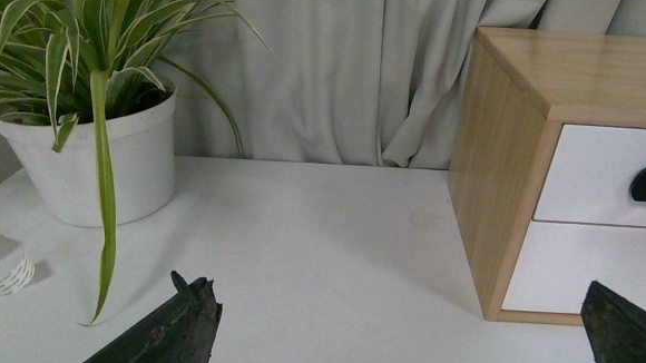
* **gripper move to the potted spider plant (L/R, U/D, F/B) (m):** 0.224 left, then 0.030 up, then 0.318 forward
* **tool tip to the drawer near (597, 160) along axis (m):** 0.206
* **the drawer near (597, 160) horizontal side vs hand:** right
